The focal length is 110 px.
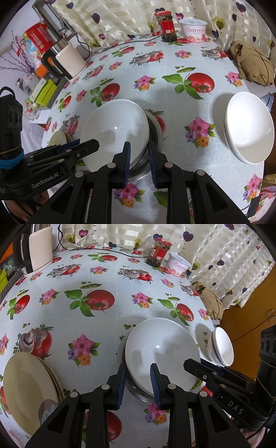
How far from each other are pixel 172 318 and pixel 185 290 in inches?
7.88

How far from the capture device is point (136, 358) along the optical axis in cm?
14.7

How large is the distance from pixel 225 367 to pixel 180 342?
9.4 cm

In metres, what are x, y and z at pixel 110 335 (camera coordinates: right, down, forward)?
(-0.048, -0.008, 0.190)

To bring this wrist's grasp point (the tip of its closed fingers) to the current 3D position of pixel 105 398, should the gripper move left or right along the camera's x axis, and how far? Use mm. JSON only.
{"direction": "left", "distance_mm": 23}

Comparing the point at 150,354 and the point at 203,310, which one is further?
the point at 203,310

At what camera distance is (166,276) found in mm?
367

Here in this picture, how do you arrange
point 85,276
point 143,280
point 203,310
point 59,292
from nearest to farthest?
point 59,292
point 85,276
point 143,280
point 203,310

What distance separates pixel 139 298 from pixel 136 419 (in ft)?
0.87

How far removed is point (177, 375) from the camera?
0.15 metres

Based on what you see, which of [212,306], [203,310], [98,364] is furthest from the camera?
[212,306]

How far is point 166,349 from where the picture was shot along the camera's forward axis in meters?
0.17

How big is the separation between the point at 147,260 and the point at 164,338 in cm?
38.6

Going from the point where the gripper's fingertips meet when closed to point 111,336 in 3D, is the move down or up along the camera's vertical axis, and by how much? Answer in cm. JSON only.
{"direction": "up", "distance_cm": 4.1}

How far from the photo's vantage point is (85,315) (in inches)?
7.47

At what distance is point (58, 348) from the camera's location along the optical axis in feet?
0.49

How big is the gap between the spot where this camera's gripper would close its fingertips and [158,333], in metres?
0.06

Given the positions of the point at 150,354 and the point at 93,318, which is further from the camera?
the point at 93,318

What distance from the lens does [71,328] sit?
6.71 inches

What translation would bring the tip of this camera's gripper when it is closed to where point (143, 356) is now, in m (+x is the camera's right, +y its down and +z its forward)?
(0.010, -0.009, 0.026)

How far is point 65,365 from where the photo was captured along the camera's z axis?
14.3 cm

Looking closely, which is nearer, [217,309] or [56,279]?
[56,279]

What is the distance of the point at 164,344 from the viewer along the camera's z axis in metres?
0.17

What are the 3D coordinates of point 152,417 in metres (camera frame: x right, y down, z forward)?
(0.028, 0.139, 0.150)

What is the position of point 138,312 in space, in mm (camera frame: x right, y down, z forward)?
(4, -62, 233)

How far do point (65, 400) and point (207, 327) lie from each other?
0.39m

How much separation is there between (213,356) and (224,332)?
98mm
